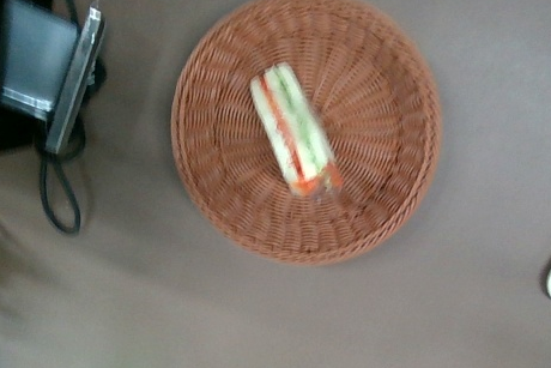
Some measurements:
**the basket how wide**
291 millimetres

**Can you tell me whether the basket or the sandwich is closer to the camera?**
The sandwich

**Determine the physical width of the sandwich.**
52 millimetres

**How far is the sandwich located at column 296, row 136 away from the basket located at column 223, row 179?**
143 millimetres

